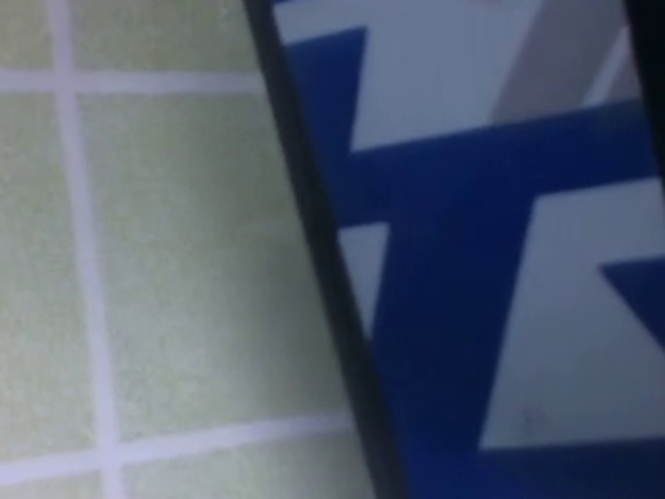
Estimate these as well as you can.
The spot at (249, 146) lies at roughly 173 mm from the camera.
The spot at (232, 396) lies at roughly 167 mm from the camera.
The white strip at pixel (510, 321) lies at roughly 132 mm from the camera.
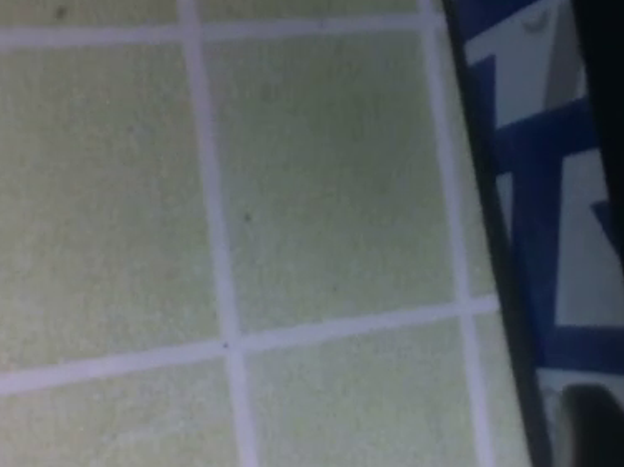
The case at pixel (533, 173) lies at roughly 155 mm from the camera.
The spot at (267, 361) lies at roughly 152 mm from the camera.
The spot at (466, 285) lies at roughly 163 mm from the camera.
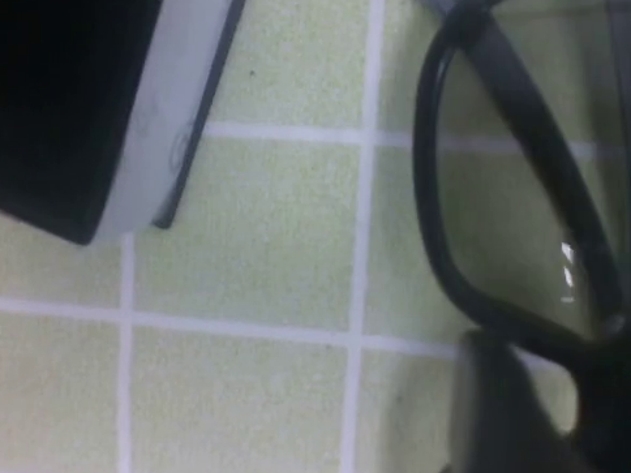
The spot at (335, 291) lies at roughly 155 mm from the camera.
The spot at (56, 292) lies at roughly 166 mm from the camera.
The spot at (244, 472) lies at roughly 165 mm from the camera.
